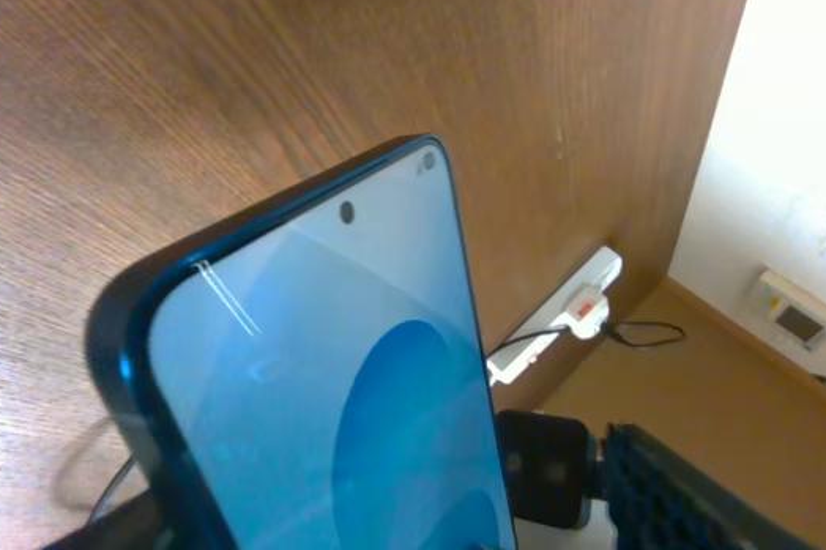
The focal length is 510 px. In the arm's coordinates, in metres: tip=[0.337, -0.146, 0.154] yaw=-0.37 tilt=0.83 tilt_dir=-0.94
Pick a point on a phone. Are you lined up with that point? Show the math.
Phone: pixel (286, 355)
Going straight down, the gripper lands at: (427, 421)
Error right in the image: about -0.017 m
Error up in the image: about 0.038 m
Image right, in the arm's axes = (cos(yaw), sin(yaw)) = (cos(-0.37), sin(-0.37)) = (0.932, -0.362)
Image up, in the arm's axes = (-sin(yaw), cos(yaw)) = (0.362, 0.932)
Move = error right * image right + error up * image up = -0.017 * (0.932, -0.362) + 0.038 * (0.362, 0.932) = (-0.002, 0.042) m
New position = tip + move = (0.337, -0.146) + (-0.002, 0.042) = (0.335, -0.104) m
Length of the move = sqrt((-0.002)^2 + 0.042^2) = 0.042 m
Lined up (within 0.02 m)? 0.042 >= 0.02, so no
